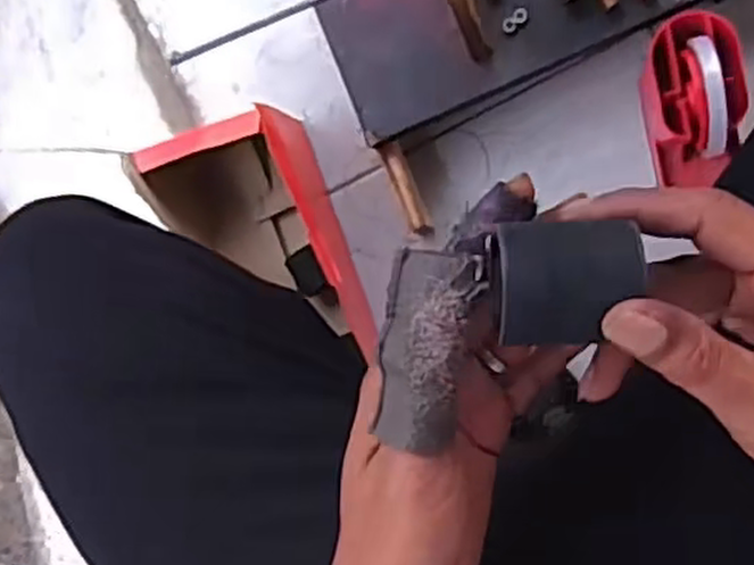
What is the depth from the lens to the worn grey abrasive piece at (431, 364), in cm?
29.7
